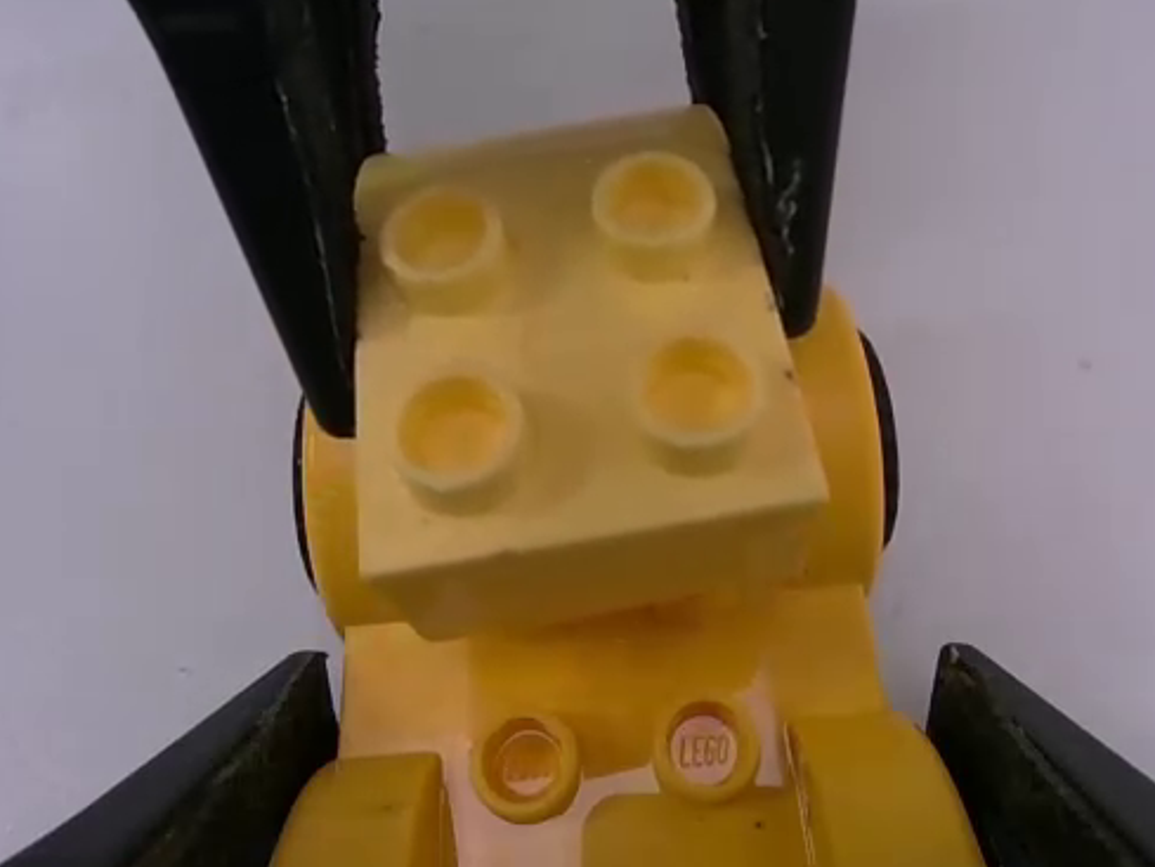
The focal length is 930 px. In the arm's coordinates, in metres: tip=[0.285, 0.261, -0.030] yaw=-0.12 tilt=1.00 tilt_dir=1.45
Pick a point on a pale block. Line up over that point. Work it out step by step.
Pale block: at (582, 355)
Going straight down, the gripper lands at: (637, 702)
Gap right in the picture ≈ -0.003 m
Gap up in the picture ≈ 0.020 m
Picture right, in the arm's axes = (cos(yaw), sin(yaw)) = (cos(-0.12), sin(-0.12)) = (0.993, -0.120)
Picture up, in the arm's axes = (-sin(yaw), cos(yaw)) = (0.120, 0.993)
Move = gap right × picture right + gap up × picture up = -0.003 × (0.993, -0.120) + 0.020 × (0.120, 0.993) = (-0.001, 0.020) m
Goal = tip + move = (0.285, 0.261) + (-0.001, 0.020) = (0.284, 0.281) m
Length of the move = √((-0.001)² + 0.020²) = 0.02002 m
Lined up before the move (within 0.02 m)? 0.02002 ≥ 0.02, so no
